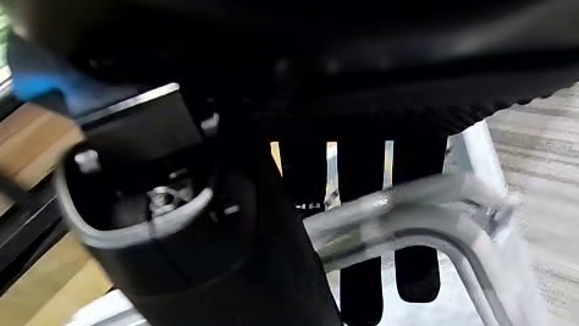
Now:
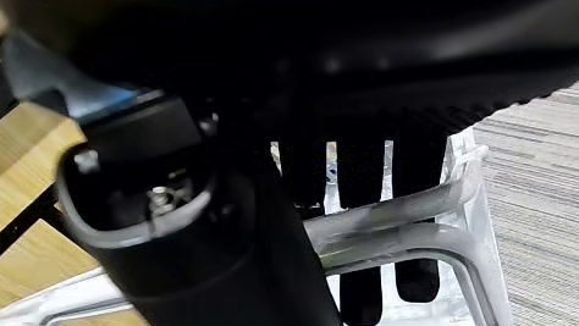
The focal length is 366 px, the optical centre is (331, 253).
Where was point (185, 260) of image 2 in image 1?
on the gripper
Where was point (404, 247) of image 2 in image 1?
moved
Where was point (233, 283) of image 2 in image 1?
on the gripper
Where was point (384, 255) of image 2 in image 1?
moved
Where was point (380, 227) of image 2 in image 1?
moved
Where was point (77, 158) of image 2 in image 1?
on the gripper
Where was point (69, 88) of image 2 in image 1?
on the gripper
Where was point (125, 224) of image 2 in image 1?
on the gripper
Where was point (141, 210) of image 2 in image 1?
on the gripper
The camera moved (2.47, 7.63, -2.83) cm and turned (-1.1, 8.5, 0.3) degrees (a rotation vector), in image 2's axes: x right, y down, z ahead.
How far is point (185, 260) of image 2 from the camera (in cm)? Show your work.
Match in image 1: it moves with the camera, so can't triangulate
Depth by eye ≈ 5.7 cm
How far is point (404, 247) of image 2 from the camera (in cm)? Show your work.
Match in image 1: it moved, so can't triangulate
Depth by eye ≈ 10.3 cm
